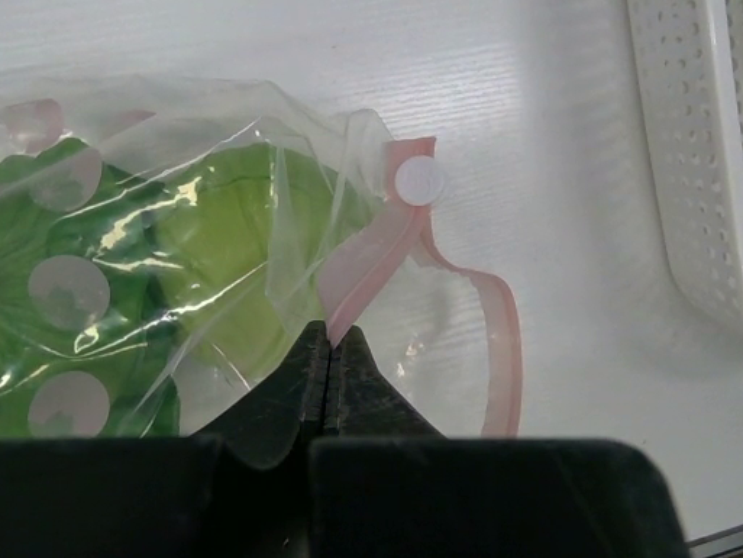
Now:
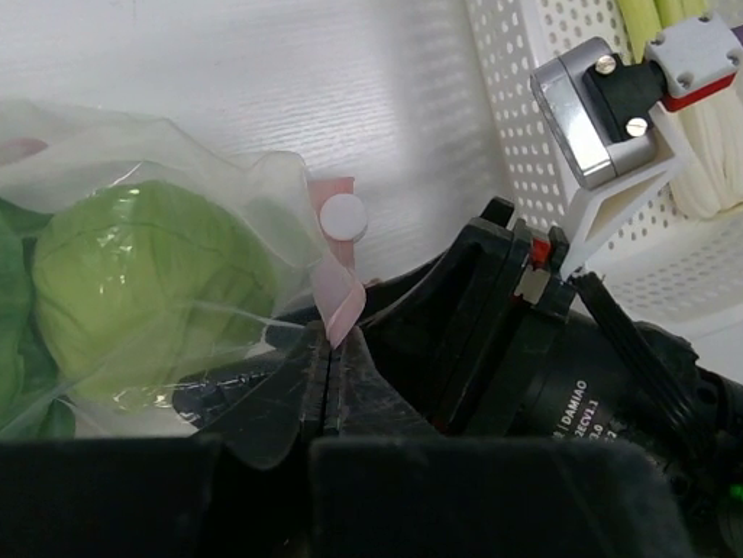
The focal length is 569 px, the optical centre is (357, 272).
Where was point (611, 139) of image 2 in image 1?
moved
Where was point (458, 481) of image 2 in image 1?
on the gripper
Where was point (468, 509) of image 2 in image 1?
on the gripper
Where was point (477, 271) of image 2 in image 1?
moved
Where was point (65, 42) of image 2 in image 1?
[180, 21]
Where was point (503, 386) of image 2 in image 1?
moved
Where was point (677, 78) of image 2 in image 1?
moved
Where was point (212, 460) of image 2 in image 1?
on the gripper
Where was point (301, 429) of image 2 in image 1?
on the gripper
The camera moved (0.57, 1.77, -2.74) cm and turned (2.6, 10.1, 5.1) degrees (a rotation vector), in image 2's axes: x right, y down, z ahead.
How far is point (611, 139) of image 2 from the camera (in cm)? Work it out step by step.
Match in image 1: it moved, so can't triangulate
Estimated depth: about 15.9 cm
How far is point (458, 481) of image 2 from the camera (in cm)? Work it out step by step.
Match in image 1: it moves with the camera, so can't triangulate
Estimated depth: about 3.2 cm
